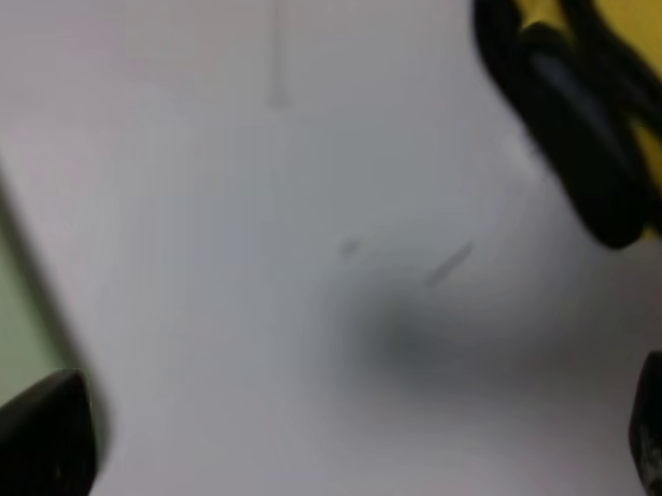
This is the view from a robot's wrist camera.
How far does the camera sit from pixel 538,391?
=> 11.4 inches.
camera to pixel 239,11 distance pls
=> 10.8 inches.
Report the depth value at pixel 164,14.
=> 10.7 inches.
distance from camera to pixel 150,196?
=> 10.6 inches.
